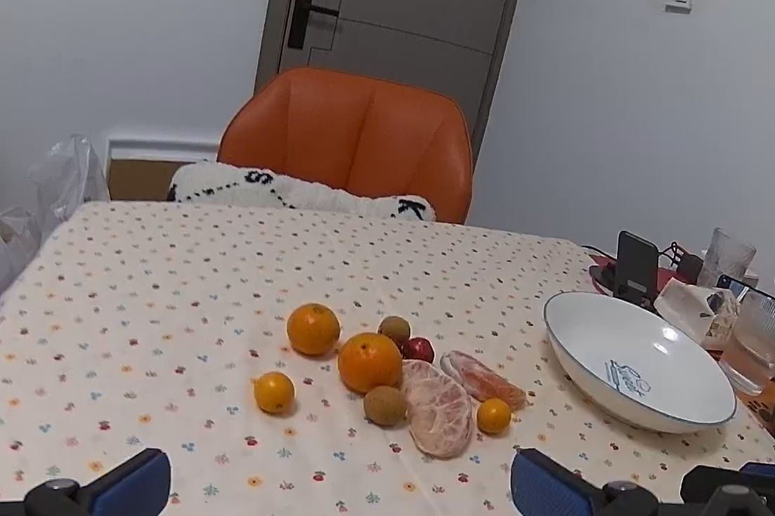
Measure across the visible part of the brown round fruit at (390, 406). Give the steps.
Physical span ≈ 2.7 cm
Edge pixels: (364, 406), (407, 406)
Span in pixels = 407 - 364 = 43 px
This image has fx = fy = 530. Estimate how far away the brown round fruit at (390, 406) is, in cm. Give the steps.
Distance = focal length × physical span / span in pixels = 530 × 2.7 / 43 = 33.3 cm
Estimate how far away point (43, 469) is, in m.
0.24
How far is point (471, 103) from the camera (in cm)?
182.9
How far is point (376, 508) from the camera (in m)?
0.28
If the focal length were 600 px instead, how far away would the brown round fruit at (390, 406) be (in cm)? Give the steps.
Distance = focal length × physical span / span in pixels = 600 × 2.7 / 43 = 37.7 cm
